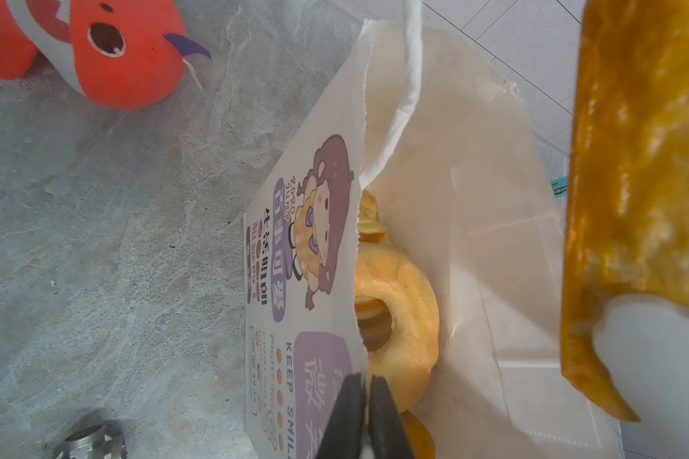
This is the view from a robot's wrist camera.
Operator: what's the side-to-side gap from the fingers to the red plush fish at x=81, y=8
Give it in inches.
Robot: I'd say 8.4 in left.
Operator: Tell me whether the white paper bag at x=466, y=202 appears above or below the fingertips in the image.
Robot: The white paper bag at x=466, y=202 appears above the fingertips in the image.
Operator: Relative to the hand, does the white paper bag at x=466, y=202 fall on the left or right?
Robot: From what I can see, right.
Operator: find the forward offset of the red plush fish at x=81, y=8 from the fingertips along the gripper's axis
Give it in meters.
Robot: 0.218 m ahead.
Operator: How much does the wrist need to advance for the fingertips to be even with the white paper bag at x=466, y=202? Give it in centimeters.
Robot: 11.8 cm along the approach axis.
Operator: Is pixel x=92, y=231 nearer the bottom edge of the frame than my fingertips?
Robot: No.
